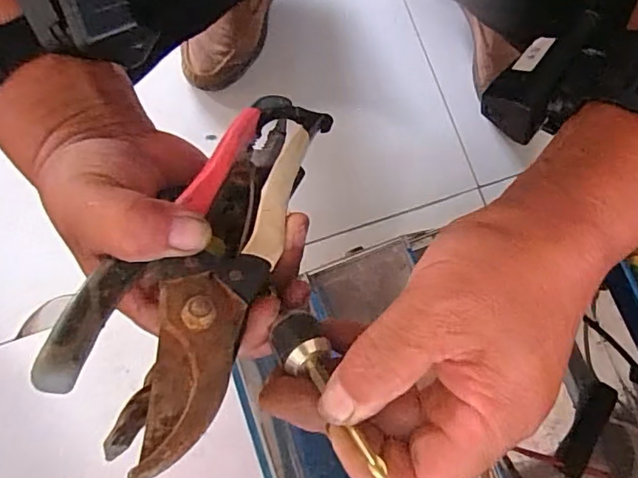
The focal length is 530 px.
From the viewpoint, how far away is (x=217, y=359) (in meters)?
0.206

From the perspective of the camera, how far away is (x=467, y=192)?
0.624m

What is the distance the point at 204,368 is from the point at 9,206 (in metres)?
0.588

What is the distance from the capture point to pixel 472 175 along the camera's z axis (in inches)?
24.59

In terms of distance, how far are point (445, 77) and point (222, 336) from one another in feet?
1.772

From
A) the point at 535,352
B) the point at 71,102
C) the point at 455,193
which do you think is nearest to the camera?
the point at 535,352

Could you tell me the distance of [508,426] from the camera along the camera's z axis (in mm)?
180

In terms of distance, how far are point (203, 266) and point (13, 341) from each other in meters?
0.519

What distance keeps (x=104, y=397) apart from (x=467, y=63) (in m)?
0.604

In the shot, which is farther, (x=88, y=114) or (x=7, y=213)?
(x=7, y=213)

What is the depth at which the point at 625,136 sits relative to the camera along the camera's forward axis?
0.621 feet

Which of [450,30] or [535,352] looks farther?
[450,30]

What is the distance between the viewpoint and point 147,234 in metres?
0.216

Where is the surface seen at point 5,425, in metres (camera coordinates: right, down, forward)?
(-0.340, 0.203, 0.653)

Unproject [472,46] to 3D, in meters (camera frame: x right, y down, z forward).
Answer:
(0.197, -0.248, 0.639)

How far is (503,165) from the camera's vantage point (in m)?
0.611

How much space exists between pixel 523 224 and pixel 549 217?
0.034 ft

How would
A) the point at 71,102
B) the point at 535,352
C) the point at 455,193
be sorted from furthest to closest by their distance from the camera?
1. the point at 455,193
2. the point at 71,102
3. the point at 535,352

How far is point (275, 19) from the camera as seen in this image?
0.716 meters

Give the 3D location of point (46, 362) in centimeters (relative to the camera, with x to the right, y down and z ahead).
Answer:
(-9.1, 4.1, 19.7)

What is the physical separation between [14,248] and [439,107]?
53.7 centimetres

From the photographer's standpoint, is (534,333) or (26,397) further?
(26,397)

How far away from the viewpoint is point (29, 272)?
66.7 centimetres
